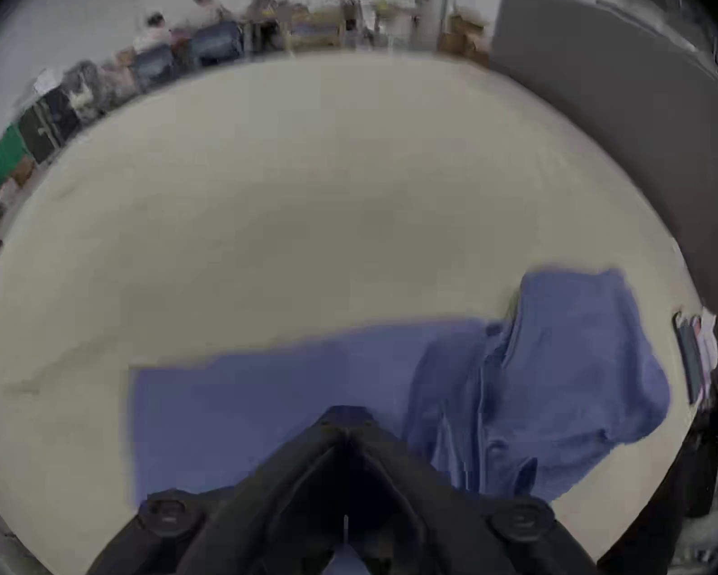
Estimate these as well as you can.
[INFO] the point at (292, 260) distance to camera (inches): 8.0
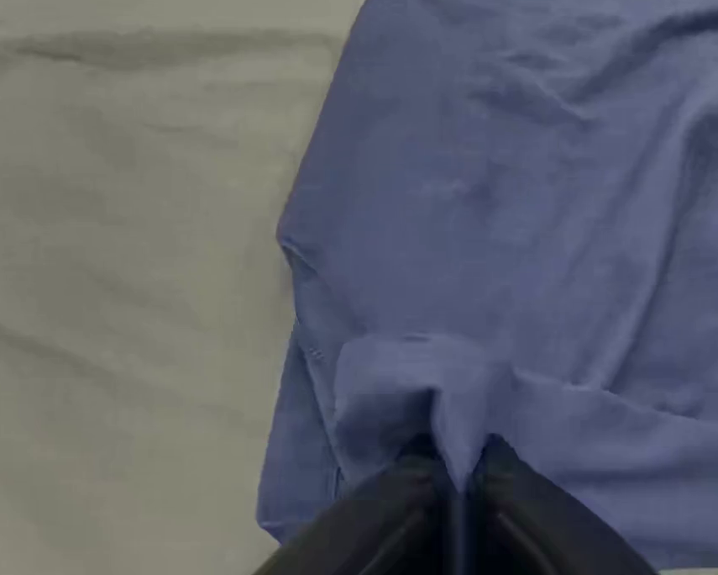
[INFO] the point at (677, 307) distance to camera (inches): 6.6
